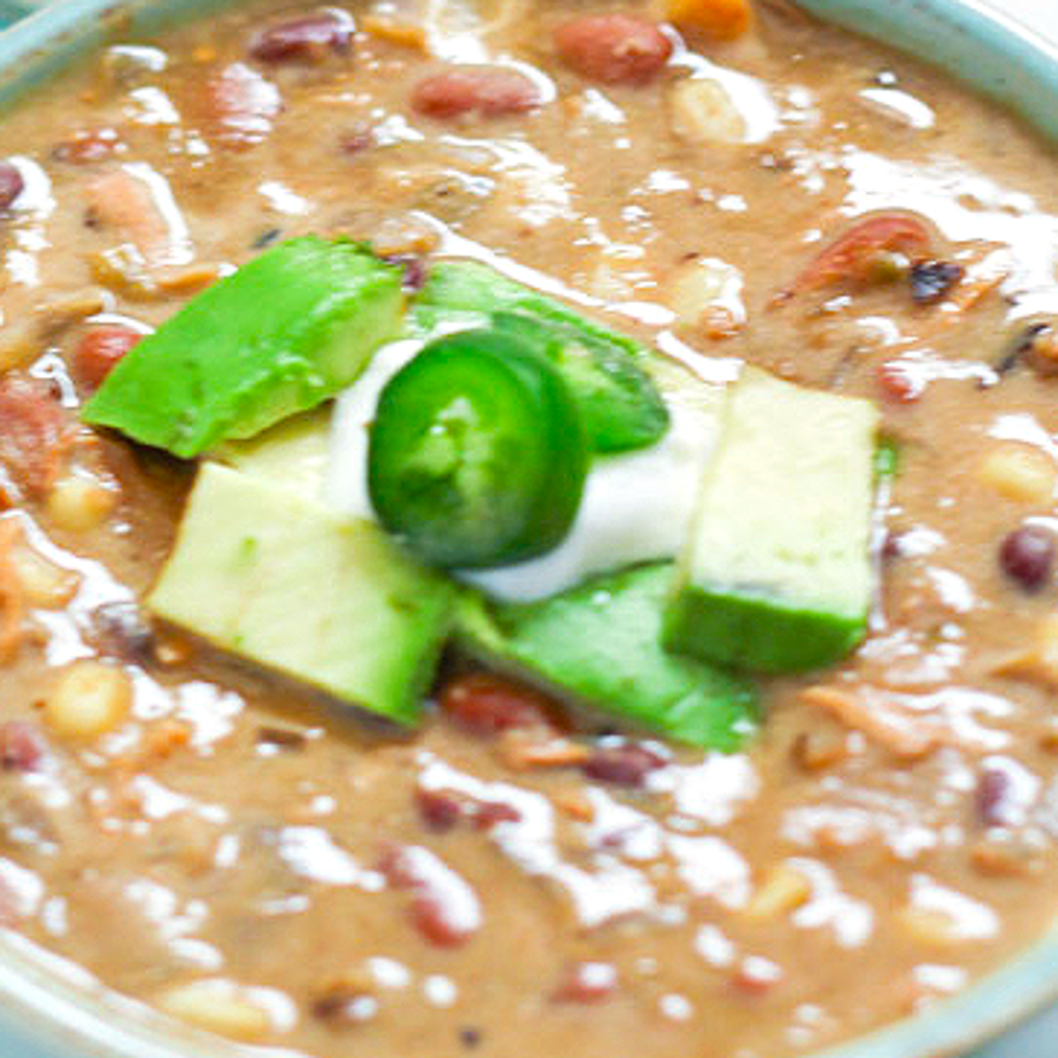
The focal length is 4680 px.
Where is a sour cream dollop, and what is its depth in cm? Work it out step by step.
Position in the image: (608, 498)
Edge pixels: (329, 449), (696, 498)
Apparent size = √((696 − 329)² + (498 − 449)²) = 370 px
Real size ≈ 3.0 cm
Distance from the camera = focal length × real size / apparent size = 4680 × 3.0 / 370 = 37.9 cm
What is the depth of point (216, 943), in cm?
36.7
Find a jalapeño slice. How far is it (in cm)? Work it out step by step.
Position in the image: (478, 451)
Edge pixels: (469, 565), (486, 329)
Apparent size = √((486 − 469)² + (565 − 329)²) = 237 px
Real size ≈ 1.9 cm
Distance from the camera = focal length × real size / apparent size = 4680 × 1.9 / 237 = 37.5 cm
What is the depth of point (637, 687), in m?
0.376
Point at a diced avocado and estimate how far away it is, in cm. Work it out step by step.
Position in the image: (254, 347)
Edge pixels: (103, 428), (396, 271)
Apparent size = √((396 − 103)² + (428 − 271)²) = 332 px
Real size ≈ 2.8 cm
Distance from the camera = focal length × real size / apparent size = 4680 × 2.8 / 332 = 39.5 cm
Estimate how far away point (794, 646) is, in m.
0.376
